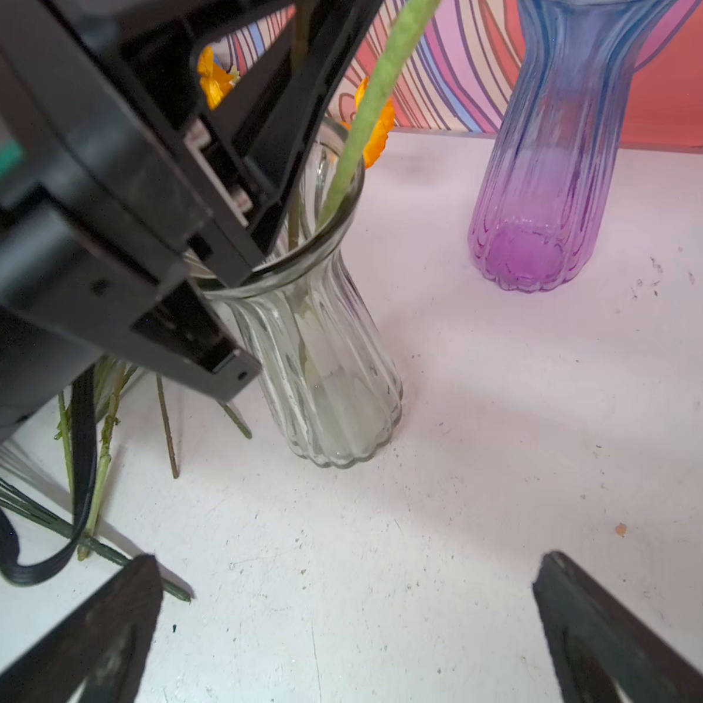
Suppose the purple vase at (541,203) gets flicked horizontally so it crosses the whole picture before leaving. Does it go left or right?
Left

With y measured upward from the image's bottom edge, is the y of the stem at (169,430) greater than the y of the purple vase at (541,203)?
No

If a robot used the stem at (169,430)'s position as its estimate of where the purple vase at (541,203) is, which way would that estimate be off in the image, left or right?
Left

